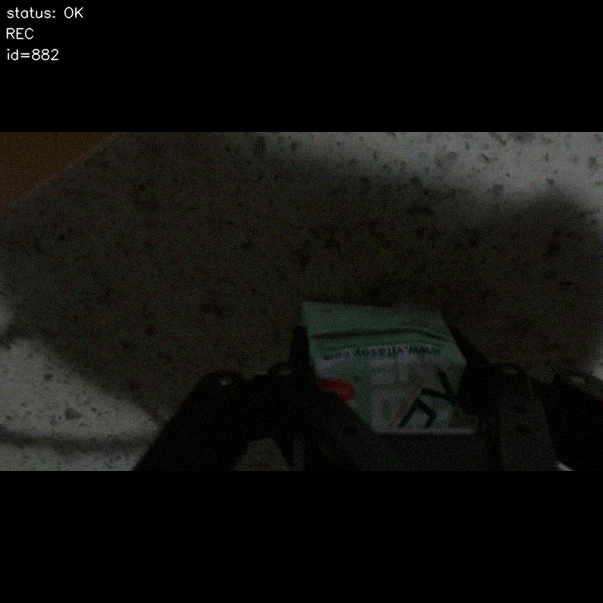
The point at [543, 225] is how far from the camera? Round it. 0.15 meters.
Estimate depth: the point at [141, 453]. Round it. 0.23 meters.
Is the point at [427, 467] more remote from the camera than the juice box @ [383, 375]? No.
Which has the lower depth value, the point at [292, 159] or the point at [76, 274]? The point at [292, 159].
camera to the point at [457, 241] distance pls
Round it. 0.16 meters.
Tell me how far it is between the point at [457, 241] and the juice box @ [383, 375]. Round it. 0.07 meters.
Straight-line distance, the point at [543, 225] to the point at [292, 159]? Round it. 0.11 meters.
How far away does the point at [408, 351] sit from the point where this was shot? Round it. 0.14 meters.
